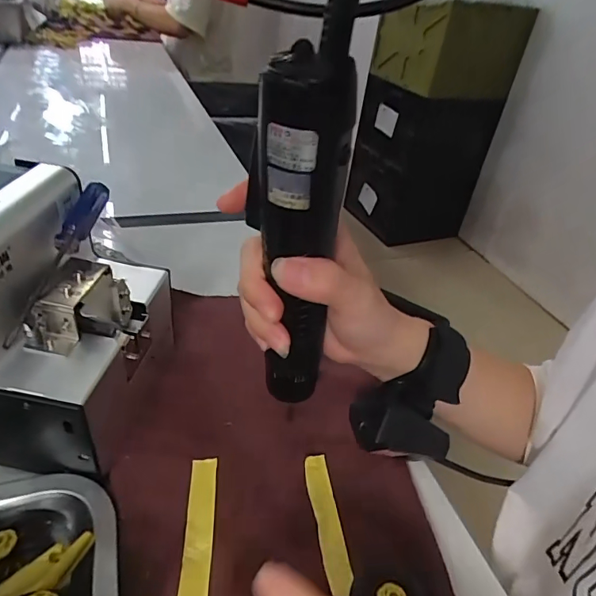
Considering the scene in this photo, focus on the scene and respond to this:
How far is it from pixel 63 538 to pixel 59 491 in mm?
25

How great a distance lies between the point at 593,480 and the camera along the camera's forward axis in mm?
270

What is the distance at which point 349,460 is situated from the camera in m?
0.306

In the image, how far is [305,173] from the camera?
0.617 ft

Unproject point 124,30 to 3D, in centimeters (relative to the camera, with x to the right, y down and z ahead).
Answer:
(-47.3, -73.1, 126.2)

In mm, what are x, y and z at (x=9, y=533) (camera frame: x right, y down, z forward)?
(-148, 121, 237)

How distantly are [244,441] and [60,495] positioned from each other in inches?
4.44

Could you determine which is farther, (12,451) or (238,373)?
(238,373)

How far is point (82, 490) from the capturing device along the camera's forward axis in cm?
26.2

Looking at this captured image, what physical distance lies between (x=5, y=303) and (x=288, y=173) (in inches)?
7.06

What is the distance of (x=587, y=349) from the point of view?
0.285m

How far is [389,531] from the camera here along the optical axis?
272 mm

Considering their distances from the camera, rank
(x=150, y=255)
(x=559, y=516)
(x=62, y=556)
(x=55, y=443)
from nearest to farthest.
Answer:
(x=62, y=556) < (x=55, y=443) < (x=559, y=516) < (x=150, y=255)

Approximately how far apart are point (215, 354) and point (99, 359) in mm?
122

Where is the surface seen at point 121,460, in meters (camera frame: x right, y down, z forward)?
(-0.110, 0.102, 0.289)

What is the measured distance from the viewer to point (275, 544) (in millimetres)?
265

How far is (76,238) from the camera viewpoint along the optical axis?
0.276m

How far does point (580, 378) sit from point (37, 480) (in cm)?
32.8

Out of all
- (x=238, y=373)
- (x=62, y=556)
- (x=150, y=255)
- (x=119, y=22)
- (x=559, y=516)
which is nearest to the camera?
(x=62, y=556)

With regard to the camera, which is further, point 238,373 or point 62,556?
point 238,373

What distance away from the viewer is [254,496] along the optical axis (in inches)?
11.26

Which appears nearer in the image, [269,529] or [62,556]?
[62,556]

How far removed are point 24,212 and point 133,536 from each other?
191 millimetres
